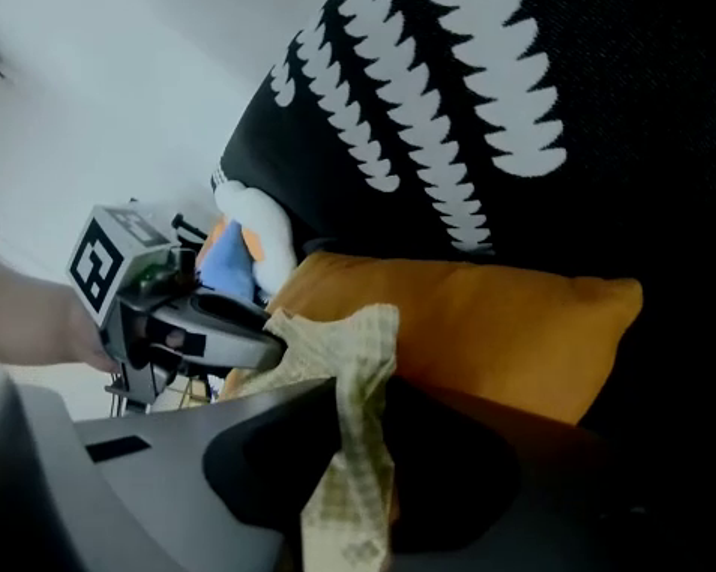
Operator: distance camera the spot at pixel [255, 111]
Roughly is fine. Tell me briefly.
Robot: It's roughly 25 centimetres from the lens.
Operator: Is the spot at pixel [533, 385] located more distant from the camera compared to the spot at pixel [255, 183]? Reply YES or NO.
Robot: NO
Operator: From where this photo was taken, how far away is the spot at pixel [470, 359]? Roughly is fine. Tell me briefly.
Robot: Its depth is about 10 centimetres.
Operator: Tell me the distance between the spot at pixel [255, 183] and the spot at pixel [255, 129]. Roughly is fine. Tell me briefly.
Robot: ~14 centimetres
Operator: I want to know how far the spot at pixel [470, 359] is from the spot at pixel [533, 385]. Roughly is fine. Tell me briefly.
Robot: My estimate is 3 centimetres.
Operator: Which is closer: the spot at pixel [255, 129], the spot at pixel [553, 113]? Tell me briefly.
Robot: Looks like the spot at pixel [553, 113].
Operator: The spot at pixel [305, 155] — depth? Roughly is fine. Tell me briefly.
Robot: I'd say 25 centimetres.
